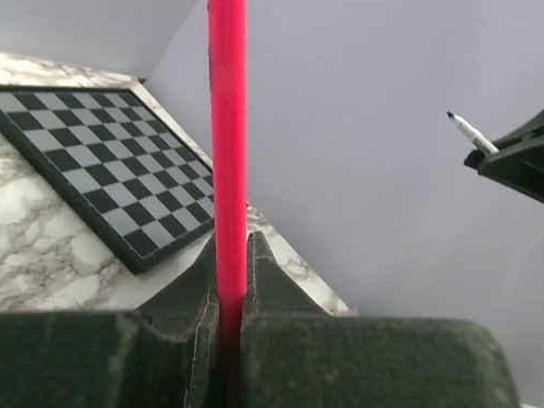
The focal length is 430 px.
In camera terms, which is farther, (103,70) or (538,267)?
(103,70)

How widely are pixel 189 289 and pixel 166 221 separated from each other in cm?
48.1

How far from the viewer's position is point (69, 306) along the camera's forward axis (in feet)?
1.304

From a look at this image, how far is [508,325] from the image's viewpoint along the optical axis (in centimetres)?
72.8

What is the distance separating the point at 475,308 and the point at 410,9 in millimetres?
524

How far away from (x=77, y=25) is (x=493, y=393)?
31.82 inches

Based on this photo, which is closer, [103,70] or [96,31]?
[96,31]

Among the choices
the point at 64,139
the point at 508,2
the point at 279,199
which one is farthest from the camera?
the point at 279,199

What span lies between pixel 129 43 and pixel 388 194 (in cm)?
57.6

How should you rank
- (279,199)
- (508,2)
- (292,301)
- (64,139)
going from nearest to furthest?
1. (292,301)
2. (64,139)
3. (508,2)
4. (279,199)

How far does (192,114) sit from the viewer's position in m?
0.907

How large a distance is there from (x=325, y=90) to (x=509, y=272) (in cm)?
44.3

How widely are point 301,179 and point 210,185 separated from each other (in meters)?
0.197

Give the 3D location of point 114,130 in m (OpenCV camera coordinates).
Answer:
(-0.240, -0.112, 0.633)

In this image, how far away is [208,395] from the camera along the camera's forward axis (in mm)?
70

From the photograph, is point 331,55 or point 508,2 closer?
point 508,2

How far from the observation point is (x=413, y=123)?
733 millimetres

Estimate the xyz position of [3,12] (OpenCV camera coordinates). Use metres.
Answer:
(-0.387, -0.276, 0.583)

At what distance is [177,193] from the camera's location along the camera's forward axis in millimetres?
624

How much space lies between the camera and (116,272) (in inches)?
18.36

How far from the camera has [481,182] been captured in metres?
0.707

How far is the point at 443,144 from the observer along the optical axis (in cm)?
71.9

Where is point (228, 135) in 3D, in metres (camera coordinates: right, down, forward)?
(-0.008, -0.012, 0.072)
